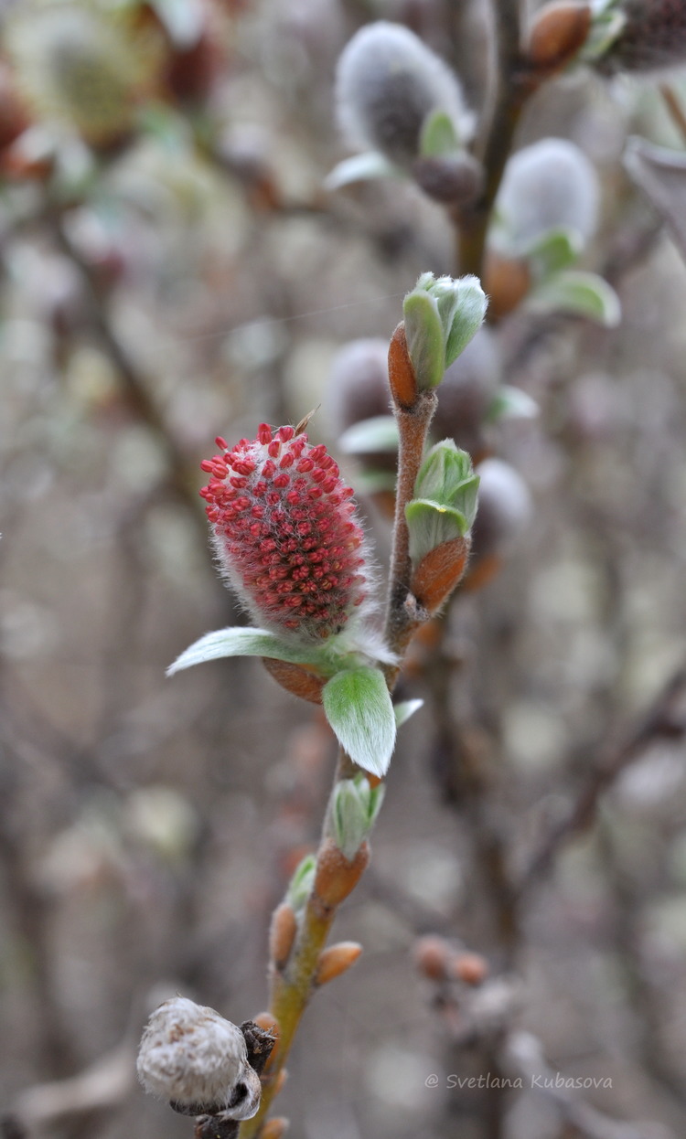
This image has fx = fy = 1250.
Input: What is the true length of the unopened flower bud located at (287, 533), not its size in pixels? Round it.
Output: About 0.02 m
Input: What's the z-distance of the unopened flower bud located at (287, 533) from the camera? Round it.
Output: About 0.10 m
Input: Say the depth of the green leaf bud located at (441, 500). Round it.
Output: About 0.10 m
